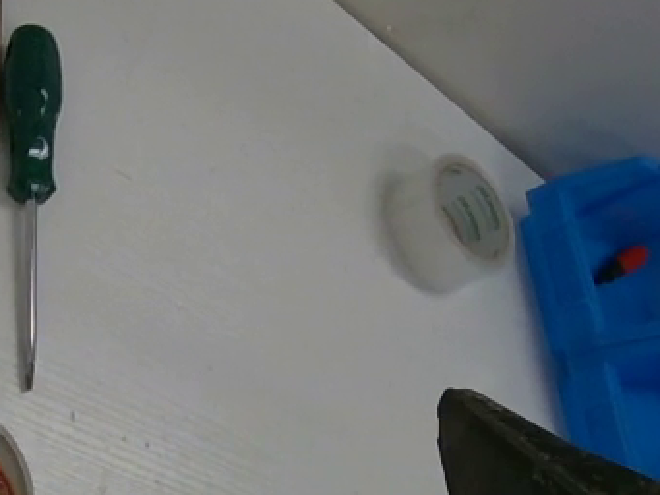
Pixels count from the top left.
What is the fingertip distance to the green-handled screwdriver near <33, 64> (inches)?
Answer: roughly 12.0 inches
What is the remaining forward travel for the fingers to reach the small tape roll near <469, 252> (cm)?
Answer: roughly 30.0 centimetres
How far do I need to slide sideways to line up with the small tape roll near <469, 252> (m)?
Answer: right: 0.172 metres
